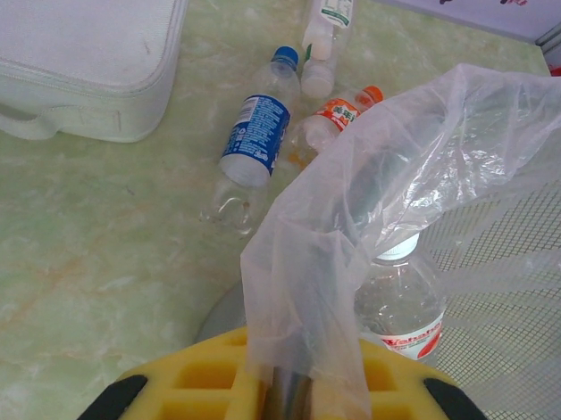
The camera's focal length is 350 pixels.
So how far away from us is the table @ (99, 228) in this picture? approx. 318 millimetres
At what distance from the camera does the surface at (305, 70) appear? approx. 429 millimetres
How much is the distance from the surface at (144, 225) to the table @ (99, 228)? approx. 39 millimetres
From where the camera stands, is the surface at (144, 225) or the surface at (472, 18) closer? the surface at (144, 225)
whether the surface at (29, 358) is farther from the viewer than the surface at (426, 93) yes
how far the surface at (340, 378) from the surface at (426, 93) approx. 87 millimetres
